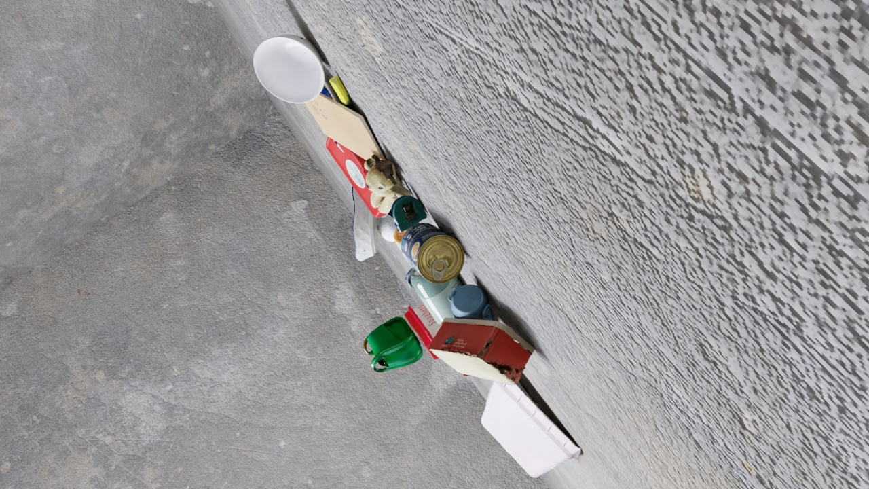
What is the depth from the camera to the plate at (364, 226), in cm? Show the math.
Edges: (358, 195), (359, 261)
True span across the line of sight ≈ 14.8 cm
Span in pixels = √((359 - 358)² + (261 - 195)²) = 66 px
Focal length ≈ 620 px
Depth = focal length · true span / span in pixels = 620 · 14.8 / 66 = 139.0 cm
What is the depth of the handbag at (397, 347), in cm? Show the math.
Edges: (371, 366), (421, 344)
True span across the line of sight ≈ 12.1 cm
Span in pixels = √((421 - 371)² + (366 - 344)²) = 55 px
Depth = focal length · true span / span in pixels = 620 · 12.1 / 55 = 136.4 cm
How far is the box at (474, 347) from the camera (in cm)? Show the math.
Edges: (439, 326), (524, 369)
True span across the line of sight ≈ 14.8 cm
Span in pixels = √((524 - 439)² + (369 - 326)²) = 95 px
Depth = focal length · true span / span in pixels = 620 · 14.8 / 95 = 96.6 cm
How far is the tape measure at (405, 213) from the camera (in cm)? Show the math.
Edges: (393, 220), (422, 203)
True span across the line of sight ≈ 5.6 cm
Span in pixels = √((422 - 393)² + (220 - 203)²) = 34 px
Depth = focal length · true span / span in pixels = 620 · 5.6 / 34 = 102.1 cm
